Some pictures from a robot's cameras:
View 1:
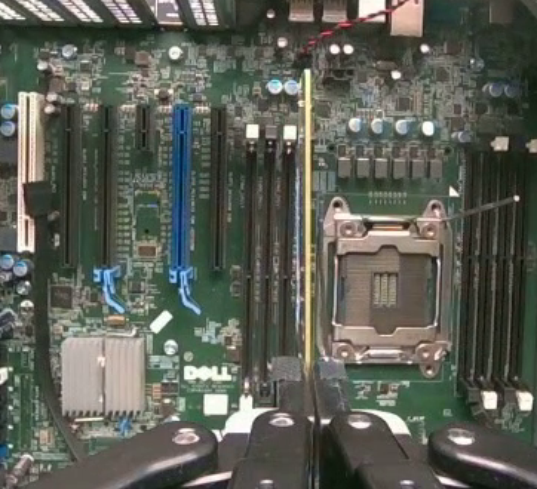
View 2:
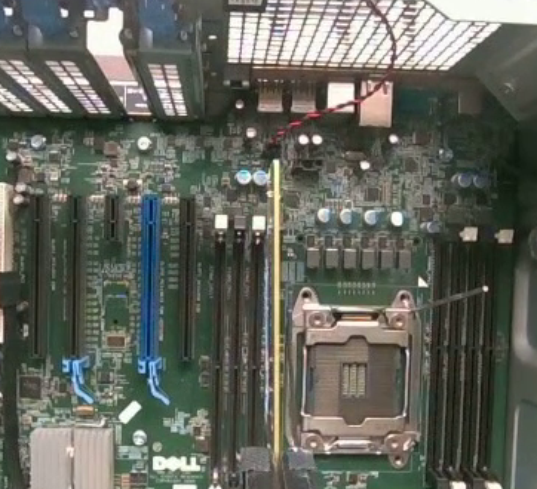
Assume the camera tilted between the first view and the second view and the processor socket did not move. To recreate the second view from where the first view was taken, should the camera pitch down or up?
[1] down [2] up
[2] up
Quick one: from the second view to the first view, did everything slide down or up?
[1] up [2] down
[1] up
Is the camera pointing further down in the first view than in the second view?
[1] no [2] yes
[2] yes
